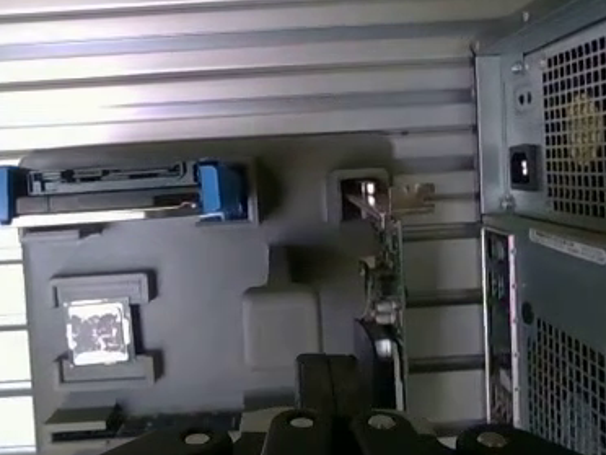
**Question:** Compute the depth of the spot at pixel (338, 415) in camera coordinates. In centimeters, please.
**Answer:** I'd estimate 13.2 cm.

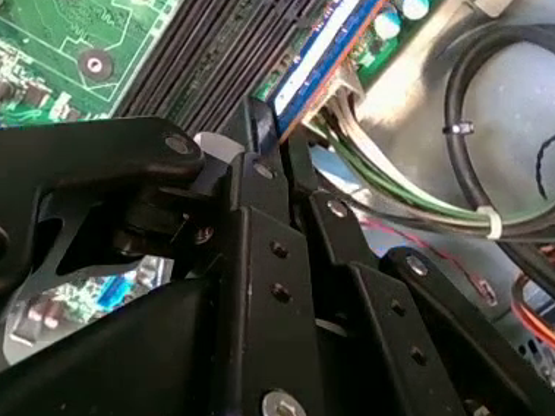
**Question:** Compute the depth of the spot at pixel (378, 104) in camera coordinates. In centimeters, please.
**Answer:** I'd estimate 21.2 cm.

